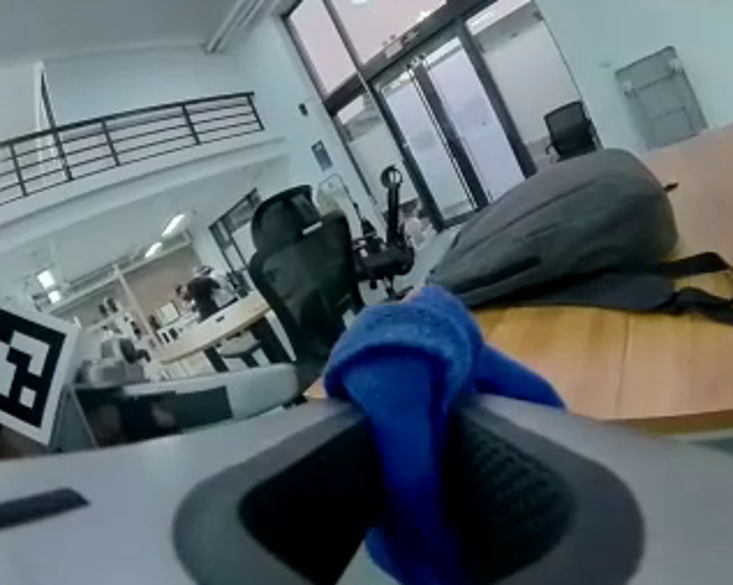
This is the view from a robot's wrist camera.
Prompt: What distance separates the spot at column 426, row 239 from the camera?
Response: about 4.91 m

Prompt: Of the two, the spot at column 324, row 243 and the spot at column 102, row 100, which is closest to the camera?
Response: the spot at column 324, row 243

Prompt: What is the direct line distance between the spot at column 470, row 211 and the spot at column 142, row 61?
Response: about 5.82 m

